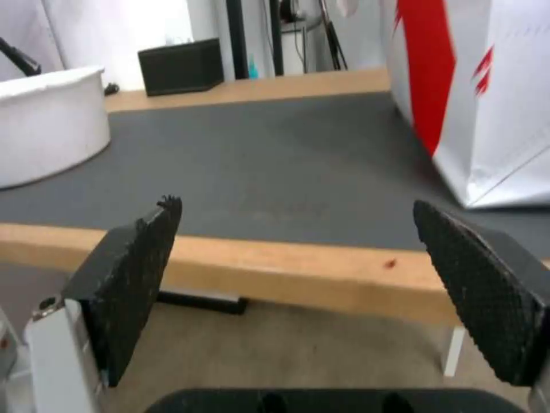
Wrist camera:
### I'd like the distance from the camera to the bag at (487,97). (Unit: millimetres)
200 mm

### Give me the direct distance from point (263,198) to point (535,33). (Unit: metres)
0.231 m

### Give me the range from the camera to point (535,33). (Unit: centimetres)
18.1 cm

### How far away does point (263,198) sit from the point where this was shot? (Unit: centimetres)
29.9 cm

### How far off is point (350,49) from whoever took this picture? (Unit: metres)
2.764 m

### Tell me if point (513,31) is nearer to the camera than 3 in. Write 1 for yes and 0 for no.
0

